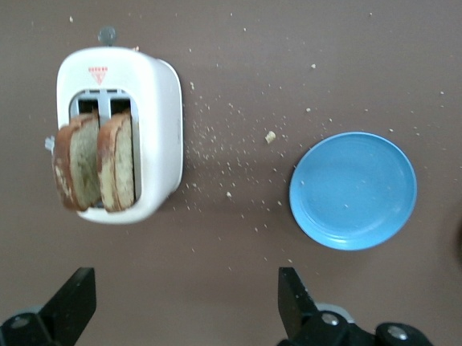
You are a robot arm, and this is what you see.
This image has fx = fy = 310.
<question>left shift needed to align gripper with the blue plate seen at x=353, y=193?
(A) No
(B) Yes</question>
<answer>(A)</answer>
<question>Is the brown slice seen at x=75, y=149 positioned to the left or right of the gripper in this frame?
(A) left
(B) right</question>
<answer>(A)</answer>
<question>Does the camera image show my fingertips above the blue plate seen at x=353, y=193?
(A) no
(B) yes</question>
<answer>(A)</answer>
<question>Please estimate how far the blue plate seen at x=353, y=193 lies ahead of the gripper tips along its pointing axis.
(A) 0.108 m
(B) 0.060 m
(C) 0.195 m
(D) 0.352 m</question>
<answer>(D)</answer>
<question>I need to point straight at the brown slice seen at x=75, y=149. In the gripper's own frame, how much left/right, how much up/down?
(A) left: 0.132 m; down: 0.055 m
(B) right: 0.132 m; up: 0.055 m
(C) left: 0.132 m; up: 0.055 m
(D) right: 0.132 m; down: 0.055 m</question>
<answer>(C)</answer>
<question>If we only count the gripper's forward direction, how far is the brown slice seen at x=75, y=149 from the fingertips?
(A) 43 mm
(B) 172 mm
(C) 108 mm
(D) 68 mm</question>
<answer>(B)</answer>
